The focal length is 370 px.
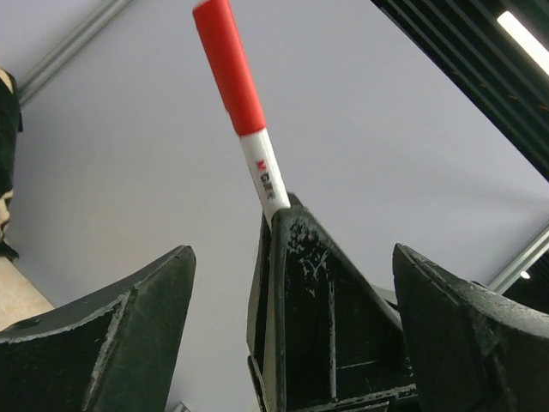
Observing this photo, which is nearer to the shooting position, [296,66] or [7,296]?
[7,296]

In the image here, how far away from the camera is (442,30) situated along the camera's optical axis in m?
2.489

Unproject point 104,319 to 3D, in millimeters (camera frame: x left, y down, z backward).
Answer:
(36, 24, -79)

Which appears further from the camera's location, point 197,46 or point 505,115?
point 505,115

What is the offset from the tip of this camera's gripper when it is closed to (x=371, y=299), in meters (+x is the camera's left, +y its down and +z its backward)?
(-0.032, 0.019, -0.001)

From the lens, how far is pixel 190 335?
0.825 m

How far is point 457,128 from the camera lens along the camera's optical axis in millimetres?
790

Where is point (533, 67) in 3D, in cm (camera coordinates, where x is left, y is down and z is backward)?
(-153.6, -82.0, -209.6)

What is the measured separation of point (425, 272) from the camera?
11.1 cm

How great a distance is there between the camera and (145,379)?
0.330ft

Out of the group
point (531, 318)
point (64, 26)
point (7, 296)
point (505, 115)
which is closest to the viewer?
point (531, 318)

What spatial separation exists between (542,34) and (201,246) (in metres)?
2.143

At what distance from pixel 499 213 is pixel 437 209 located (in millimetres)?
140

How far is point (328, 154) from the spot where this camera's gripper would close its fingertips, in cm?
67.9

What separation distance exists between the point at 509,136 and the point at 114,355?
129.92 inches

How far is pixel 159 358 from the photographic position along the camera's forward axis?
0.111 metres

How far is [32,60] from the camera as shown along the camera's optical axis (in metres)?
0.800

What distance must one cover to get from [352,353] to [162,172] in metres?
0.741

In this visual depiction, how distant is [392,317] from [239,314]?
2.304ft

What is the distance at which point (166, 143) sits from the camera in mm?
826

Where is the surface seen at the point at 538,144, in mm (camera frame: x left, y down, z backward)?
(-1903, -442, -2556)

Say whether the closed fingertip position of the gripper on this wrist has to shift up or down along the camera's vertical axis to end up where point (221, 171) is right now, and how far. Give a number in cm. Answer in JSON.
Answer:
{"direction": "up", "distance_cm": 9.5}

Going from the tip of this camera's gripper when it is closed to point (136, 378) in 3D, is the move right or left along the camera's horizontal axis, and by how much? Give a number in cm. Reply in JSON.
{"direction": "left", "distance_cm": 4.2}

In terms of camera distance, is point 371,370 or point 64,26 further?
point 64,26

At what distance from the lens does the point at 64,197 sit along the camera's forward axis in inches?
32.97

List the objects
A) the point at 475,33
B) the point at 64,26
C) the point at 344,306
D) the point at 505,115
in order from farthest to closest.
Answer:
the point at 505,115, the point at 475,33, the point at 64,26, the point at 344,306

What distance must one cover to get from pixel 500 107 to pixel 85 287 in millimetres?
2853
